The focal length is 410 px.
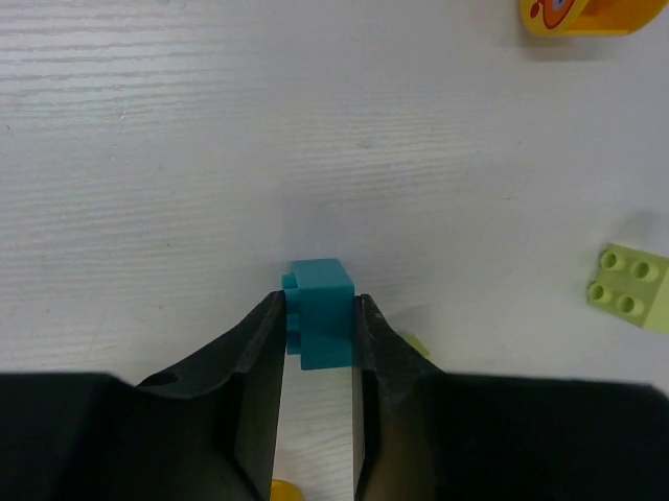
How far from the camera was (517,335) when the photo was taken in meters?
0.193

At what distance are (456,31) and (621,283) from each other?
130mm

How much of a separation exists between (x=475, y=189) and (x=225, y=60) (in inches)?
4.26

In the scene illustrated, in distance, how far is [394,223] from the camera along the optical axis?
16.6 centimetres

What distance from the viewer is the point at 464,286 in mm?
180

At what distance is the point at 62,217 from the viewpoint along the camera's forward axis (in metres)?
0.142

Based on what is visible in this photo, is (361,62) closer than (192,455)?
No

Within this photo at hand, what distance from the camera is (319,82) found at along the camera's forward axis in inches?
5.78

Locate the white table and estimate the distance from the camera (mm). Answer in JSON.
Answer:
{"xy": [157, 124], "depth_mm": 140}

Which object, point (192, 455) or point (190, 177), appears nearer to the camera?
point (192, 455)

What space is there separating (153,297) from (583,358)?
0.205 metres

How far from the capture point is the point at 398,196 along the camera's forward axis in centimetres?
16.3

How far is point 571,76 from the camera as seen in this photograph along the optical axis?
0.165 m

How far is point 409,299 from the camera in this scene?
17.6cm

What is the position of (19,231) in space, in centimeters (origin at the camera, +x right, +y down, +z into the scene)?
(-10.8, -0.9, 14.0)

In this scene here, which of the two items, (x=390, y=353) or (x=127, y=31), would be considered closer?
(x=390, y=353)

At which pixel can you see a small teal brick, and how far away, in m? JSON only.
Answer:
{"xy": [319, 284], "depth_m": 0.139}

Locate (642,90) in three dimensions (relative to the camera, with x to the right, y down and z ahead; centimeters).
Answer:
(13.3, -7.1, 17.2)

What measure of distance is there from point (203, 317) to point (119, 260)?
1.47 inches
